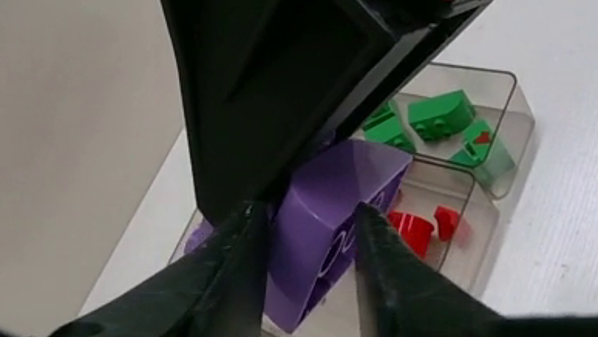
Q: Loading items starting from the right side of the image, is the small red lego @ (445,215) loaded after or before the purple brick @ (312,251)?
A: before
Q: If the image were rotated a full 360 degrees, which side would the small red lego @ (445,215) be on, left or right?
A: right
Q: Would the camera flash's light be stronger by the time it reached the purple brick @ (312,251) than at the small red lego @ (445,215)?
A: yes
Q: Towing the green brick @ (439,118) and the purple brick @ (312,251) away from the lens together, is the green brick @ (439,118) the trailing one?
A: no
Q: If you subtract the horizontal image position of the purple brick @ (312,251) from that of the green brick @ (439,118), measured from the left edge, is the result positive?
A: yes
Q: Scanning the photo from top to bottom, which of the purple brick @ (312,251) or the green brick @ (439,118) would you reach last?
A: the purple brick
